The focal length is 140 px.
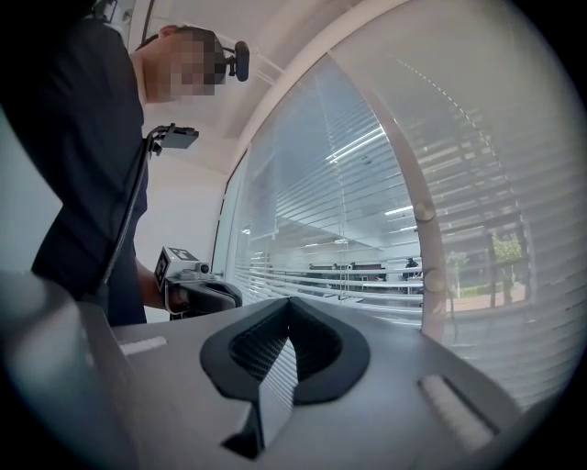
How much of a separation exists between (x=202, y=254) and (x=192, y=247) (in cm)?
14.4

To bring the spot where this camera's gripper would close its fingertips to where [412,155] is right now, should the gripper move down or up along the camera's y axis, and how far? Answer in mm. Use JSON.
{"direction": "up", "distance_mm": 182}

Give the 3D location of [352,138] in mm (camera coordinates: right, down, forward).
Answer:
(163, -241, 307)

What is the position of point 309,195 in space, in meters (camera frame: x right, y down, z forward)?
(0.060, -0.110, 0.424)

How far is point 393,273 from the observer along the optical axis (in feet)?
0.64

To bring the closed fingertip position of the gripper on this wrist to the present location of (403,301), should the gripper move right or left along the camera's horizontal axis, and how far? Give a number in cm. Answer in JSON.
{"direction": "right", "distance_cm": 18.3}

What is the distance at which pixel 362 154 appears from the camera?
0.916ft

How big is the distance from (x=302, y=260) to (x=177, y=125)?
2837 millimetres

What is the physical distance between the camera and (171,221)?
1314 millimetres

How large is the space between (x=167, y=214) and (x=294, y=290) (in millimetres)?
1734

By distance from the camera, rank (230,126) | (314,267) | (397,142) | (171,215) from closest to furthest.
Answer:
(397,142), (314,267), (171,215), (230,126)

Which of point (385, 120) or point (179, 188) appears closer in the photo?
point (385, 120)

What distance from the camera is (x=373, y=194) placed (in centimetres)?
24.9

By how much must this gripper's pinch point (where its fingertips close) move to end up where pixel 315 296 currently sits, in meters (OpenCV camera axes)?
(0.070, 0.114, 0.226)

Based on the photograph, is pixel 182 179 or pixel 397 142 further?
pixel 182 179

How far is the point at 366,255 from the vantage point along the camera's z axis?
0.25 m

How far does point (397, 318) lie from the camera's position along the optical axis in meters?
0.17

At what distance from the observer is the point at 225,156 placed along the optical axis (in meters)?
1.85

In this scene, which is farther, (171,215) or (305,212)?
(171,215)

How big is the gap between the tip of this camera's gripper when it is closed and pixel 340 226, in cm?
24.8

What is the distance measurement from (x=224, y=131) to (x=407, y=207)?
2.69m

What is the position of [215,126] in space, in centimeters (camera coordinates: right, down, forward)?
(-120.2, -168.8, 178.6)

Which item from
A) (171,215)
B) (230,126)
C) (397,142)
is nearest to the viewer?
(397,142)

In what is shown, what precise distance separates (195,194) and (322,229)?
5.850ft

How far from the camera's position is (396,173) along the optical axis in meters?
0.21

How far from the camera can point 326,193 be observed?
36.9cm

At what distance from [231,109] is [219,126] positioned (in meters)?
0.36
